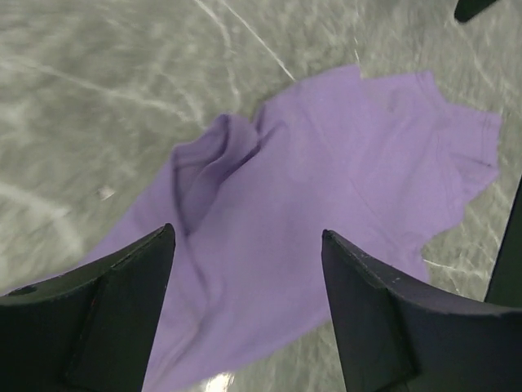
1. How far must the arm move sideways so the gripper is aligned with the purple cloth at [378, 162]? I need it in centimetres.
13.2cm right.
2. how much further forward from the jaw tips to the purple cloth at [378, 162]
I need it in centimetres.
About 17.0cm.
